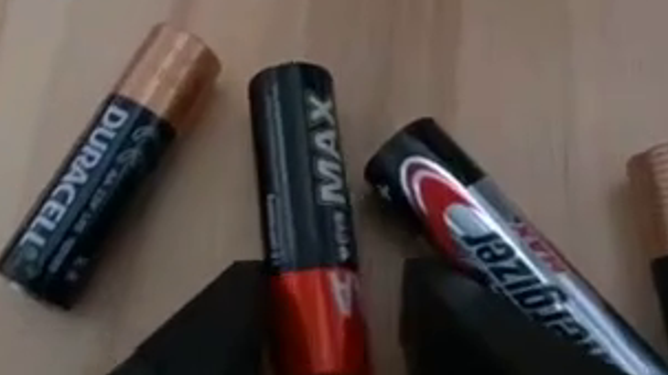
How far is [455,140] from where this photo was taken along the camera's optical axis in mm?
116

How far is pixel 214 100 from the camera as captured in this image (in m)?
0.119

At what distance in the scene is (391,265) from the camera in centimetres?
11.0

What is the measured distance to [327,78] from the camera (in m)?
0.112

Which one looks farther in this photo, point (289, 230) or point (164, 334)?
point (289, 230)

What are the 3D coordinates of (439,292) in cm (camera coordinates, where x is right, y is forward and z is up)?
(1.3, 9.3, -1.3)

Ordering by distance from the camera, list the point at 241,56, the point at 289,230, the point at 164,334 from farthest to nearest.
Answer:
the point at 241,56 > the point at 289,230 > the point at 164,334

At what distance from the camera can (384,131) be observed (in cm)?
11.7

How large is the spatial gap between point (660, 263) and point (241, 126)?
6.5 cm

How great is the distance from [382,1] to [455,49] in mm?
15

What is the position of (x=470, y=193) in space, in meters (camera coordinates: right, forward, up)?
(0.019, 0.104, -0.001)

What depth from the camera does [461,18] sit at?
123 millimetres

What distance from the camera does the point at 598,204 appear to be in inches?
4.39

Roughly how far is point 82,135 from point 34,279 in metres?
0.024

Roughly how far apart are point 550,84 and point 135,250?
7.1cm

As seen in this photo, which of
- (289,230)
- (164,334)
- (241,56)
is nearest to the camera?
(164,334)

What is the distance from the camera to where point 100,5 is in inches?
4.98

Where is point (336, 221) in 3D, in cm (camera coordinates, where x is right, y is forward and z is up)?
(0.0, 10.3, -0.5)

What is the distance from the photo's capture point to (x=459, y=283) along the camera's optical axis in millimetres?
96

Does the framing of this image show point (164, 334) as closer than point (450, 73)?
Yes

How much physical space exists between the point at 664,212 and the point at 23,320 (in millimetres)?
97

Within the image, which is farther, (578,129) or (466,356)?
(578,129)

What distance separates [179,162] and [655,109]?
7.6 cm
